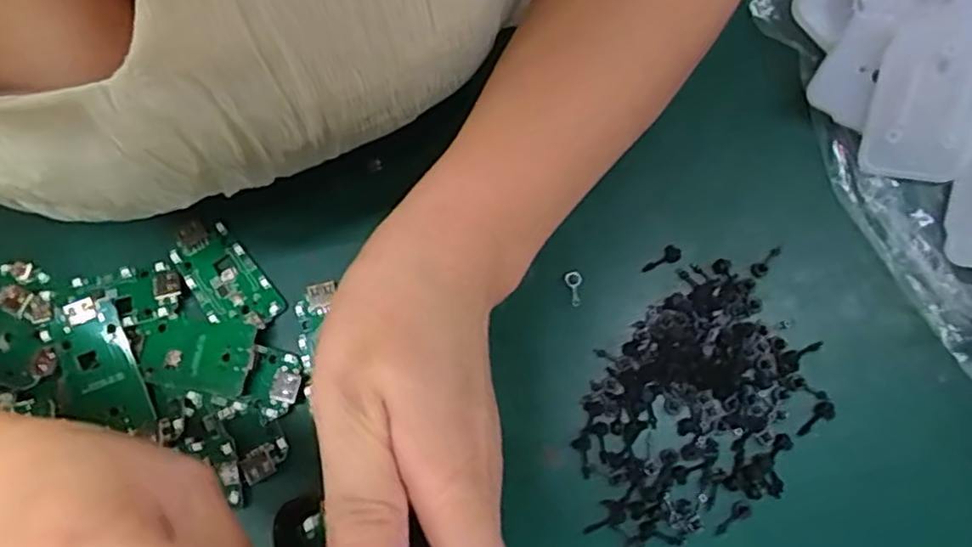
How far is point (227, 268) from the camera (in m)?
0.30
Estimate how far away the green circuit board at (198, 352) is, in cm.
29.1
